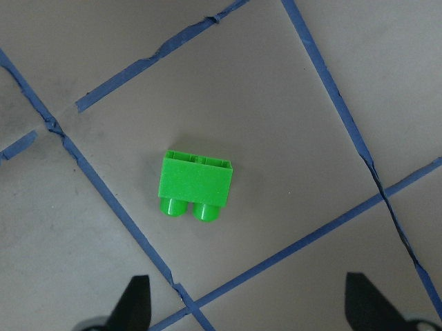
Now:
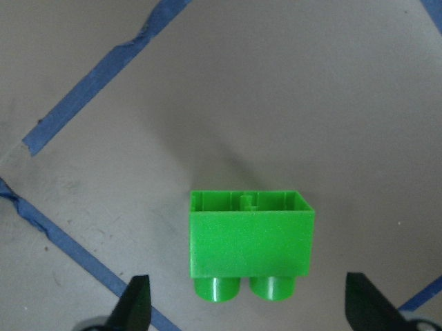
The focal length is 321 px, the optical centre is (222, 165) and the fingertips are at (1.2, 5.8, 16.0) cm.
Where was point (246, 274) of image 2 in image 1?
[190, 199]
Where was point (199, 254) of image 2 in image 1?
[165, 182]
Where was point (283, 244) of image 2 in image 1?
[213, 185]
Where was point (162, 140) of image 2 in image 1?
[156, 117]
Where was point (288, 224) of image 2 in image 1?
[218, 174]
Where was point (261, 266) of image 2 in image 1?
[199, 196]
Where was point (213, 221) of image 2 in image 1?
[177, 165]
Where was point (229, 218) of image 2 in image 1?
[186, 164]
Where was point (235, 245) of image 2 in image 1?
[186, 180]
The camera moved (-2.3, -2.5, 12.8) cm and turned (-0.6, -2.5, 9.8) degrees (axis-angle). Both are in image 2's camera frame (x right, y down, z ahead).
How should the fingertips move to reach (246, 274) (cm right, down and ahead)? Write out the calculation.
In image 1: (190, 199)
Lens distortion: small
Corrected for the turn = (190, 199) rotated by (0.6, 2.5, -9.8) degrees = (210, 199)
Disparity in y = 199 − 274 = -75 px
Pixels from centre = 199 − 165 = 34 px
Depth = (focal length × move down − pixels from centre × move ahead) / disparity = (321 × (-2.5) − 34 × 12.8) / (-75) = (-802.5 − 435.2) / (-75) = -1237.7 / (-75) = 16.5 cm
Right of the camera = (x − centre x) × depth / focal length = (246 − 222) × 16.5 / 321 = 1.2 cm
Down from the camera = (y − centre y) × depth / focal length = (274 − 165) × 16.5 / 321 = 5.6 cm
From the fingertips = (right, down, depth) − fingertips = (1.2, 5.6, 16.5) − (1.2, 5.8, 16.0) = (0.0, -0.2, 0.5) cm
Would closing now pinch that exact spot? maybe
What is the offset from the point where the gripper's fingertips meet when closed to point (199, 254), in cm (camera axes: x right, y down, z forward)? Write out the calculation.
In image 1: (165, 182)
Lens distortion: small
Corrected for the turn = (165, 182) rotated by (0.6, 2.5, -9.8) degrees = (183, 187)
Disparity in y = 187 − 254 = -67 px
Pixels from centre = 187 − 165 = 22 px
Depth = (focal length × move down − pixels from centre × move ahead) / disparity = (321 × (-2.5) − 22 × 12.8) / (-67) = (-802.5 − 281.6) / (-67) = -1084.1 / (-67) = 16.2 cm
Right of the camera = (x − centre x) × depth / focal length = (199 − 222) × 16.2 / 321 = -1.2 cm
Down from the camera = (y − centre y) × depth / focal length = (254 − 165) × 16.2 / 321 = 4.5 cm
From the fingertips = (right, down, depth) − fingertips = (-1.2, 4.5, 16.2) − (1.2, 5.8, 16.0) = (-2.4, -1.3, 0.2) cm
Would closing now pinch that exact spot? maybe
